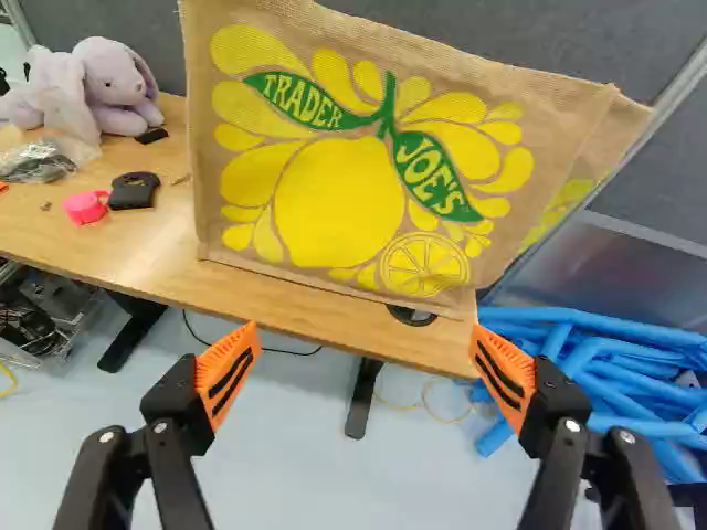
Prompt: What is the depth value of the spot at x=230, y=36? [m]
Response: 0.24 meters.

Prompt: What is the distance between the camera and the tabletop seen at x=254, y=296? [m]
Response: 0.39 meters.

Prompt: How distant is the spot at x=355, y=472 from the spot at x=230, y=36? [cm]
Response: 105 centimeters.

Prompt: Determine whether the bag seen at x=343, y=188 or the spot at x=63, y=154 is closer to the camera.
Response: The bag seen at x=343, y=188.

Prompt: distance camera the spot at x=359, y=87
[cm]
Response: 28 centimeters.

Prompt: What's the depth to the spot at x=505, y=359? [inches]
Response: 6 inches.

